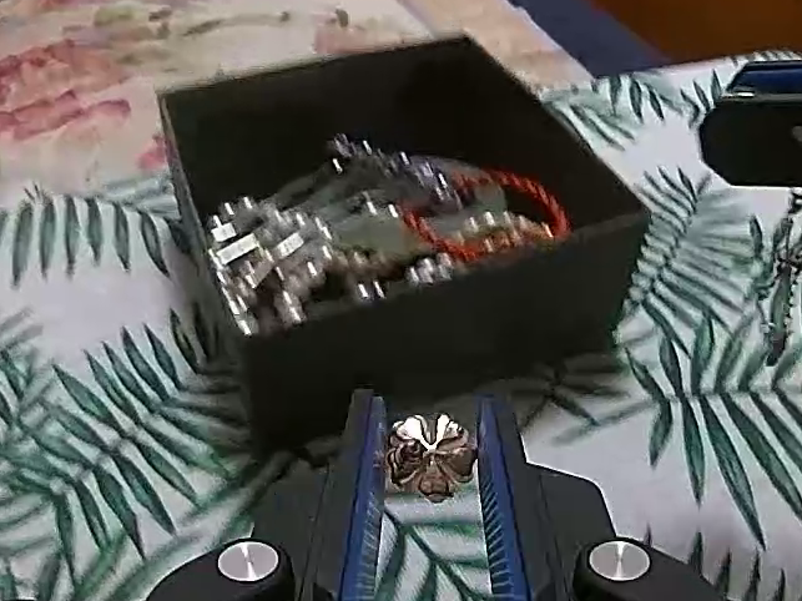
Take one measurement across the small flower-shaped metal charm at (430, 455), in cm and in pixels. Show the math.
True size ≈ 1.5 cm
Edge pixels: (430, 415), (430, 499)
Size in pixels = 499 - 415 = 84 px
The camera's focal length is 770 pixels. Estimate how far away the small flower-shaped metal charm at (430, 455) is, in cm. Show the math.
Depth = focal length × true size / size in pixels = 770 × 1.5 / 84 = 13.8 cm
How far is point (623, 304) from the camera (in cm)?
25.0
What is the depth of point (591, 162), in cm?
24.8
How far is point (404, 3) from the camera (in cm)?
117.9
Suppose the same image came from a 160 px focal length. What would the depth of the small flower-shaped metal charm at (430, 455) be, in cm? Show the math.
Depth = focal length × true size / size in pixels = 160 × 1.5 / 84 = 2.9 cm
